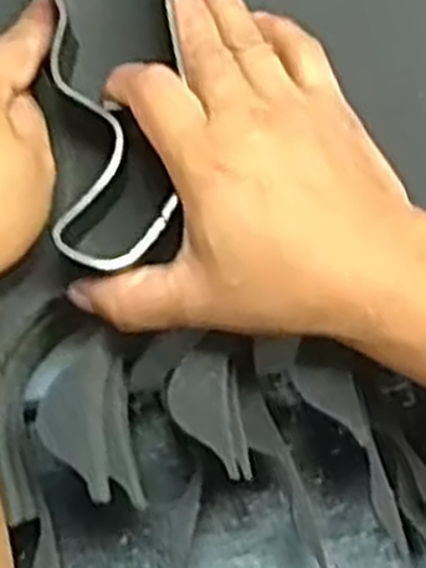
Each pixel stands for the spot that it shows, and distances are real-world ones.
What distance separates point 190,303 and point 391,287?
7.7 centimetres

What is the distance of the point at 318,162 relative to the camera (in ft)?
1.215

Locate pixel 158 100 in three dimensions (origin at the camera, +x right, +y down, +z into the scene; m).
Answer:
(-0.020, -0.069, 0.374)

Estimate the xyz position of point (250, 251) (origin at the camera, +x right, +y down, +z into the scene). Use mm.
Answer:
(14, -12, 361)

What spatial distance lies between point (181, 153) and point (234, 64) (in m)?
0.054

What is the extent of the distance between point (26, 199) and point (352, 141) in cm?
12.7

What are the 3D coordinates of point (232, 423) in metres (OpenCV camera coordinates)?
(0.008, 0.057, 0.407)

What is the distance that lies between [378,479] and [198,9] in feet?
0.682

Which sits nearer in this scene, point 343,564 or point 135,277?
point 135,277

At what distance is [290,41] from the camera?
40.5cm

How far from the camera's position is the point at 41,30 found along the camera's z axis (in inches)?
16.13

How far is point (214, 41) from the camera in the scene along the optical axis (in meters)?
0.402

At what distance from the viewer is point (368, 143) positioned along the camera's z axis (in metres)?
0.394

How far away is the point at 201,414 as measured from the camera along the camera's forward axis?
0.400 metres

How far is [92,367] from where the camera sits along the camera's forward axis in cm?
40.5

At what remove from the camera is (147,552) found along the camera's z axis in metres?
0.470

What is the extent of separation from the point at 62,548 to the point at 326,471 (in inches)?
5.14

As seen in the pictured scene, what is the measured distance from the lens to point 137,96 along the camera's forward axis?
376mm

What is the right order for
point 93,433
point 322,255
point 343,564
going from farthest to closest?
point 343,564, point 93,433, point 322,255

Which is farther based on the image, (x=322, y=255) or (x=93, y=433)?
(x=93, y=433)

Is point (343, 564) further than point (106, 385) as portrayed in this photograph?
Yes

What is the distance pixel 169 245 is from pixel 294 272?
53 mm

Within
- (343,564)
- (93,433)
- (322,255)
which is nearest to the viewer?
(322,255)
